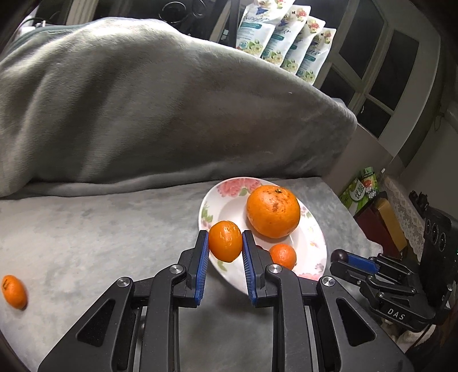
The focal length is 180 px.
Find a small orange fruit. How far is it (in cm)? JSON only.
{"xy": [225, 240], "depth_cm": 11.3}
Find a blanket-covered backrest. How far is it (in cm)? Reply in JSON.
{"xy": [143, 108], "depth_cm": 15.2}
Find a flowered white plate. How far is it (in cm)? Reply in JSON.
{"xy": [225, 200], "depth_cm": 22.9}
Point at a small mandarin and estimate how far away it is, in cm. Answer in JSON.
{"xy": [283, 255], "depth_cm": 16.9}
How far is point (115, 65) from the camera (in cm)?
10.9
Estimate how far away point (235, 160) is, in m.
0.276
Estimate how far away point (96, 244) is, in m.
0.144
